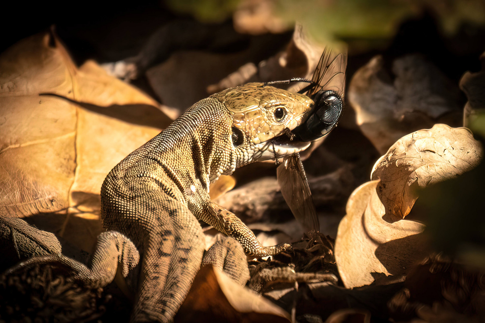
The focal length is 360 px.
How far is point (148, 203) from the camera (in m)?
0.061
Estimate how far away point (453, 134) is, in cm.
6.3
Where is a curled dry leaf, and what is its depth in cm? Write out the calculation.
Location: (402, 99)
Edge pixels: (349, 102), (459, 94)
Apparent span = √((459 - 349)² + (102 - 94)²) = 110 px
Physical span ≈ 2.7 cm
Depth = focal length × physical span / apparent span = 360 × 2.7 / 110 = 8.8 cm
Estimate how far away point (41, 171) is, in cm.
7.6
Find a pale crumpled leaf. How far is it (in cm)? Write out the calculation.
Location: (423, 165)
Edge pixels: (377, 193), (471, 134)
Apparent span = √((471 - 377)² + (193 - 134)²) = 111 px
Physical span ≈ 1.9 cm
Depth = focal length × physical span / apparent span = 360 × 1.9 / 111 = 6.2 cm
